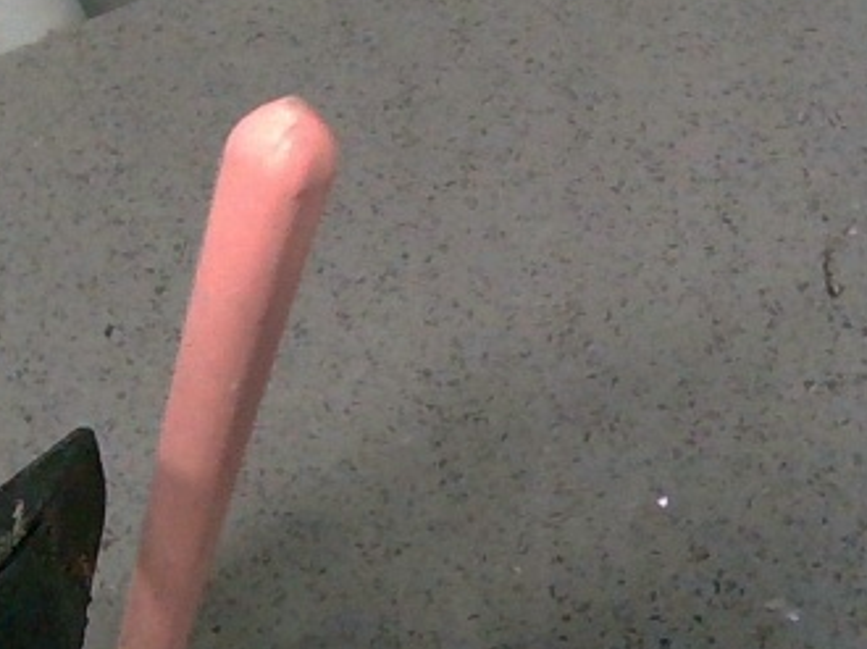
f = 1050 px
Side offset from my fingertips to the pink chopstick @ [282, 151]?
0.7 in to the left
In the gripper's camera frame: up or down to point at the pink chopstick @ [282, 151]?
up
